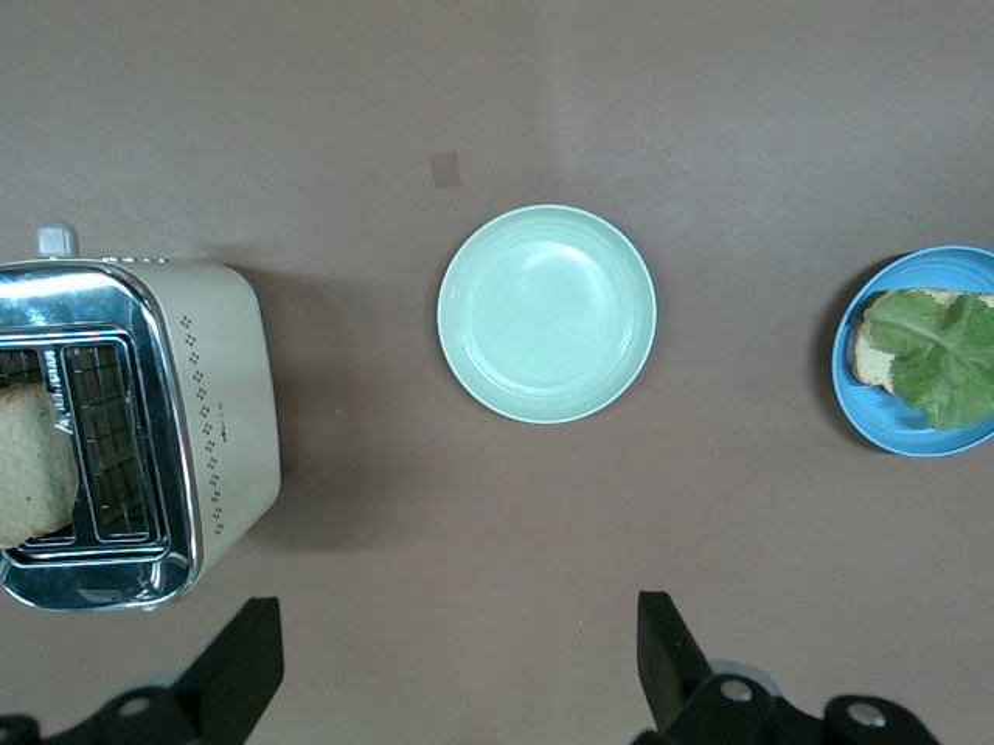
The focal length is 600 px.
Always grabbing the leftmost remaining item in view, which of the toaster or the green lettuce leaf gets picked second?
The green lettuce leaf
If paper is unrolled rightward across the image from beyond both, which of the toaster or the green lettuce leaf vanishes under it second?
The green lettuce leaf
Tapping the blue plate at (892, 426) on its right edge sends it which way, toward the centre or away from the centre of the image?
Toward the centre
